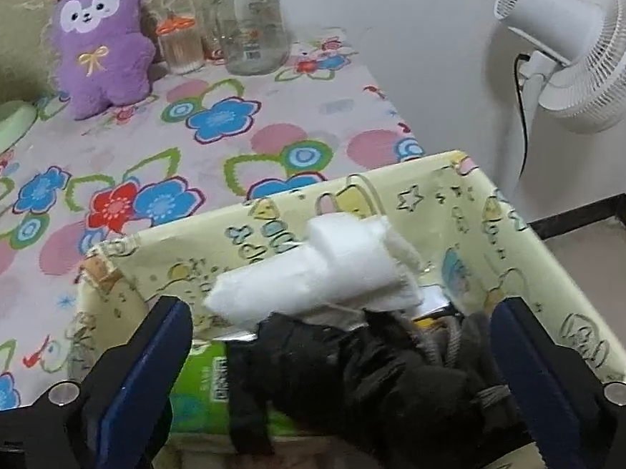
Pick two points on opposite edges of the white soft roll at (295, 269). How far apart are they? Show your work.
Physical span ≈ 9.0 cm
Opposite edges: (217, 278), (418, 255)
Span in pixels = sqrt((418 - 217)^2 + (278 - 255)^2) = 202 px
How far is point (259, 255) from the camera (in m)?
0.210
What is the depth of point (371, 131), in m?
0.417
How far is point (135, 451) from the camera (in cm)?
6.8
